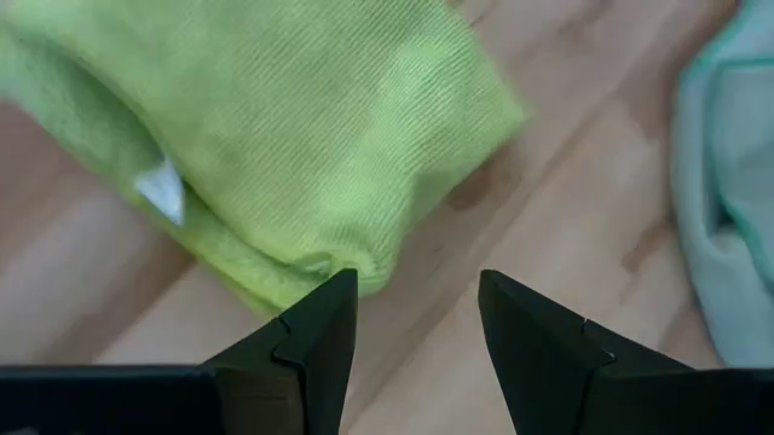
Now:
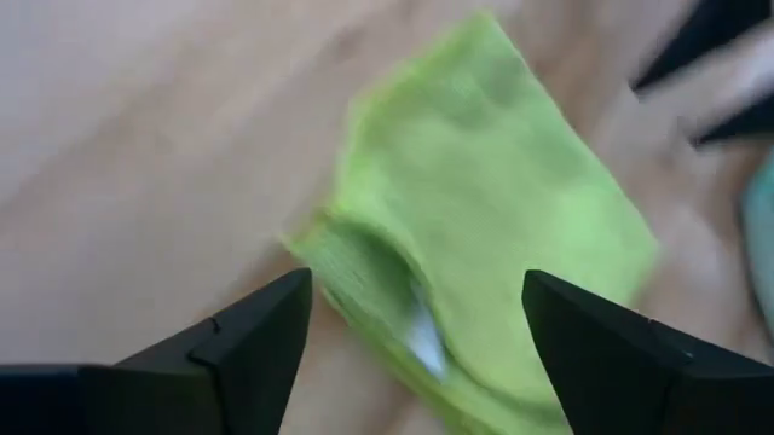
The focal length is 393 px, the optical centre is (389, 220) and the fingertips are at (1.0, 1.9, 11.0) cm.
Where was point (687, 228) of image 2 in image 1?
[596, 115]
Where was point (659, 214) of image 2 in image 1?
[557, 96]
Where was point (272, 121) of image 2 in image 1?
out of view
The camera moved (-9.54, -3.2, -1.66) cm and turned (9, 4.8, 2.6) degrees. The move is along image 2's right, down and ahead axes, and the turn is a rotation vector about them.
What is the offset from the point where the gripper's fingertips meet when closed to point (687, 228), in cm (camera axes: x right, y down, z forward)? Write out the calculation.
Same point in image 1: (596, 115)
Lens distortion: small
Corrected for the turn = (596, 115) rotated by (-9, -4.8, -2.6) degrees = (547, 174)
Disparity in x = 547 − 687 = -140 px
Pixels from centre = 547 − 389 = 158 px
Depth = (focal length × move right − pixels from centre × move ahead) ÷ disparity = (393 × (-9.54) − 158 × (-1.66)) ÷ (-140) = (-3749.22 − (-262.28)) ÷ (-140) = -3486.94 ÷ (-140) = 24.9 cm
Right of the camera ≈ 19.1 cm
Down from the camera ≈ 0.5 cm
From the fingertips = (right, down, depth) − fingertips = (19.1, 0.5, 24.9) − (1.0, 1.9, 11.0) = (18.1, -1.4, 13.9) cm
Would closing now pinch that exact spot? no
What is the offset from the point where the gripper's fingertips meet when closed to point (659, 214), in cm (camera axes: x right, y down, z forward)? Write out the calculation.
Same point in image 1: (557, 96)
Lens distortion: small
Corrected for the turn = (557, 96) rotated by (-9, -4.8, -2.6) degrees = (510, 158)
Disparity in x = 510 − 659 = -149 px
Pixels from centre = 510 − 389 = 121 px
Depth = (focal length × move right − pixels from centre × move ahead) ÷ disparity = (393 × (-9.54) − 121 × (-1.66)) ÷ (-149) = (-3749.22 − (-200.86)) ÷ (-149) = -3548.36 ÷ (-149) = 23.8 cm
Right of the camera ≈ 16.5 cm
Down from the camera ≈ -0.4 cm
From the fingertips = (right, down, depth) − fingertips = (16.5, -0.4, 23.8) − (1.0, 1.9, 11.0) = (15.5, -2.3, 12.8) cm
Would closing now pinch that exact spot? no
